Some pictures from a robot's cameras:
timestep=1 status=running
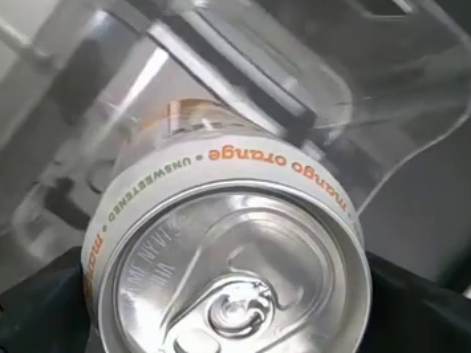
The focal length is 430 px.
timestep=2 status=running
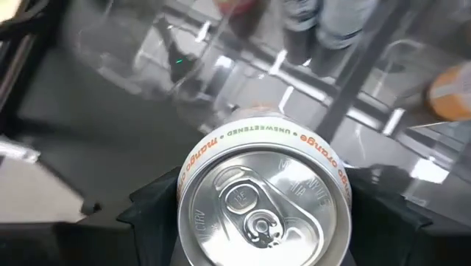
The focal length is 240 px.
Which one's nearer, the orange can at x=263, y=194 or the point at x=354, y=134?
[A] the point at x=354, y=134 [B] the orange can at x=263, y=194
[B]
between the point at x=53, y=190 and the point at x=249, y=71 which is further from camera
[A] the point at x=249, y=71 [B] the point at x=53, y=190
[B]
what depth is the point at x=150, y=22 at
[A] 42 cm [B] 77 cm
[A]
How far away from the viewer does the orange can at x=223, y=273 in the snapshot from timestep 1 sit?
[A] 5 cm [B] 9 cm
[B]
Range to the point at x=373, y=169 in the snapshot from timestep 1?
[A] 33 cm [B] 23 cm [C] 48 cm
[A]
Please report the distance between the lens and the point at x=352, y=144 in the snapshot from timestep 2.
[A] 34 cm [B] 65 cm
[A]
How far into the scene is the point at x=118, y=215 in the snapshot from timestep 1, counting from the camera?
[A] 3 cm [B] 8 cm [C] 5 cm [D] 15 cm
[B]
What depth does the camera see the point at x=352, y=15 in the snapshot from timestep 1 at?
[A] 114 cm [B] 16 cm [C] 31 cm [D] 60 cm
[C]
